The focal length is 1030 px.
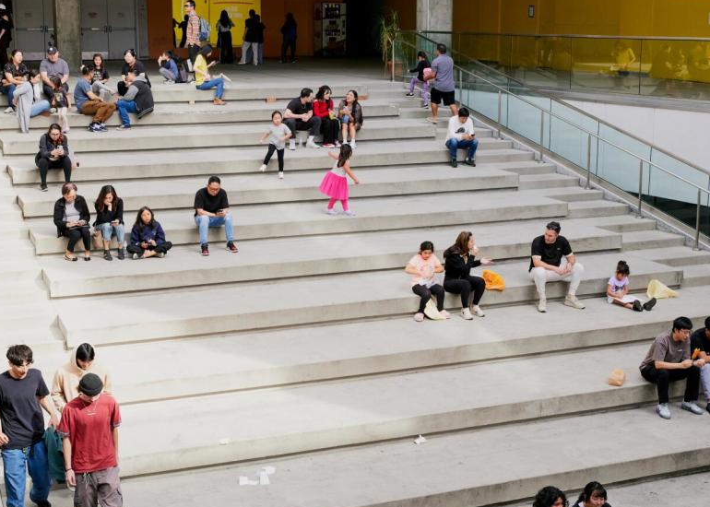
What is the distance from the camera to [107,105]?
16252mm

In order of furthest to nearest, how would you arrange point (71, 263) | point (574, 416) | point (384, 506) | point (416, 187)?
point (416, 187), point (71, 263), point (574, 416), point (384, 506)

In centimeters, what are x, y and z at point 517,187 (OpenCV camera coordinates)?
(257, -104, 1625)

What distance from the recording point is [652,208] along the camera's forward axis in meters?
16.0

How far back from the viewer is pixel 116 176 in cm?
1466

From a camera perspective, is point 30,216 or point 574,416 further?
point 30,216

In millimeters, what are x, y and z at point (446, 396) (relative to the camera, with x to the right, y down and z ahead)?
(916, 1431, 10299)

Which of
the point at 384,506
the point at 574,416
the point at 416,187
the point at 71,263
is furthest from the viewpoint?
the point at 416,187

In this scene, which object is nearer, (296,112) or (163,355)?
(163,355)

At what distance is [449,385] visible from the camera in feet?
34.8

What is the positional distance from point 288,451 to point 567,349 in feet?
12.6

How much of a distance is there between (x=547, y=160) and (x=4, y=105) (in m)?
9.05

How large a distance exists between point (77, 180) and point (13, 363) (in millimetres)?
7116

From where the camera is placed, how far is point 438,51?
19.2m

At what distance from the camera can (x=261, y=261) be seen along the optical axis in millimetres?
12557

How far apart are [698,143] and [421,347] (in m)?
7.28

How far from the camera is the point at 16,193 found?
14056mm

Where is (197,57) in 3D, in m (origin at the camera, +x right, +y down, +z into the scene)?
(-2.77, -3.46, 18.31)

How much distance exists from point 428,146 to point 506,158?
4.42 ft

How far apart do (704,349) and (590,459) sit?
2246 mm

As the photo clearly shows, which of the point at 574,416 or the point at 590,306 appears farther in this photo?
the point at 590,306

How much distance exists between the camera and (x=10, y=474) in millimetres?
7678

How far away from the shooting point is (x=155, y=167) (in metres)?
14.9
